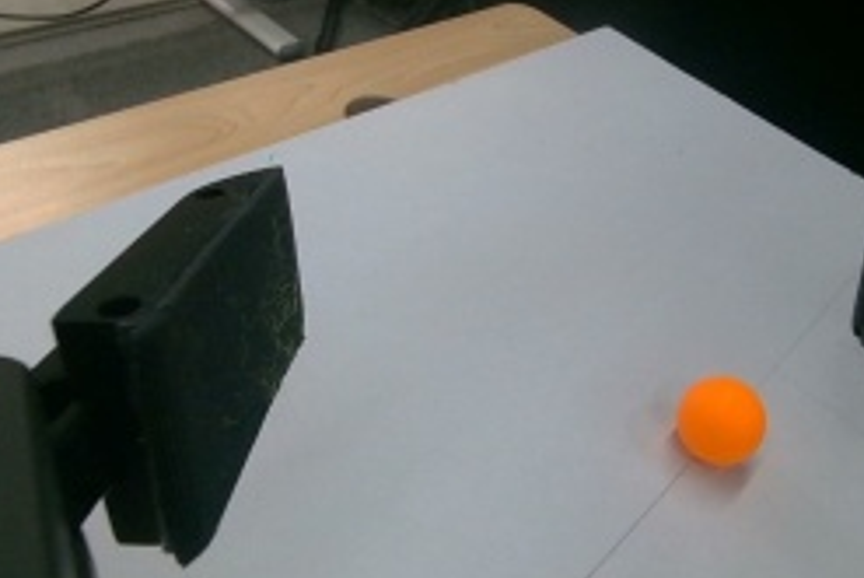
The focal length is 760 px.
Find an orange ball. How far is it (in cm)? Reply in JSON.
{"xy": [722, 422], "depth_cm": 33.3}
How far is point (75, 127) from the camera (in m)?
0.463
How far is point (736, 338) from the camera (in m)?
0.424
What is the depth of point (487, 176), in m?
0.478
